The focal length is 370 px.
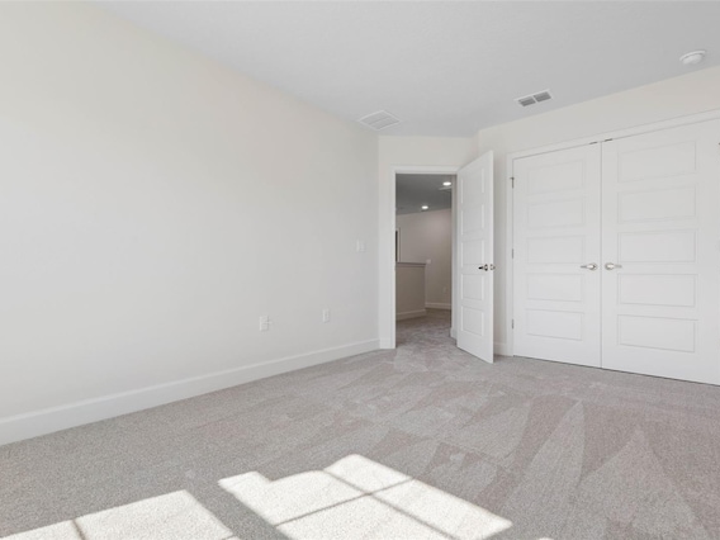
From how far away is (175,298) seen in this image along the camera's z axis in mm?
2582

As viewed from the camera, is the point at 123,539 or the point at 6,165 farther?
the point at 6,165

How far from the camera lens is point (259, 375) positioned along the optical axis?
121 inches

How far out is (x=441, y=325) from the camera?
20.9ft

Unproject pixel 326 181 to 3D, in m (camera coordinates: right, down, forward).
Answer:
(-0.35, -0.91, 3.77)

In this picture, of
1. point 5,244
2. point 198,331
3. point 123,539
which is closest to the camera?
point 123,539

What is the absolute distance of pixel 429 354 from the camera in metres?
4.03

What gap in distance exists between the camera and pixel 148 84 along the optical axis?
2.45m

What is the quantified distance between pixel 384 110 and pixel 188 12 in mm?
1946

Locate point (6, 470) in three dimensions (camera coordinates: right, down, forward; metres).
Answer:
(-1.58, 0.90, 1.64)

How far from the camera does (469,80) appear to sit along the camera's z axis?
123 inches

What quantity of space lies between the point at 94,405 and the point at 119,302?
0.62 m

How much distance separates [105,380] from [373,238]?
114 inches

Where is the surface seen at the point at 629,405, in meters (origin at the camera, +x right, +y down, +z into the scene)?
(1.82, 0.91, 2.47)

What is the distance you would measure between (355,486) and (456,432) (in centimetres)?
76

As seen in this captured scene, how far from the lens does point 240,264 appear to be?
117 inches

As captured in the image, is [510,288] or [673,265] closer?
[673,265]

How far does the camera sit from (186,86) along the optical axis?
265 cm

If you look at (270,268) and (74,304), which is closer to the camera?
(74,304)

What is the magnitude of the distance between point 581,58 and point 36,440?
4.31 meters

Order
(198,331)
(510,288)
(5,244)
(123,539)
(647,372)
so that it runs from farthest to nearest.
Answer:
(510,288) > (647,372) > (198,331) > (5,244) > (123,539)

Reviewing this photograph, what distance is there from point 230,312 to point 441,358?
2.20m

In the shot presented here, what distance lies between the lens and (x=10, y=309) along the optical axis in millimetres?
1927
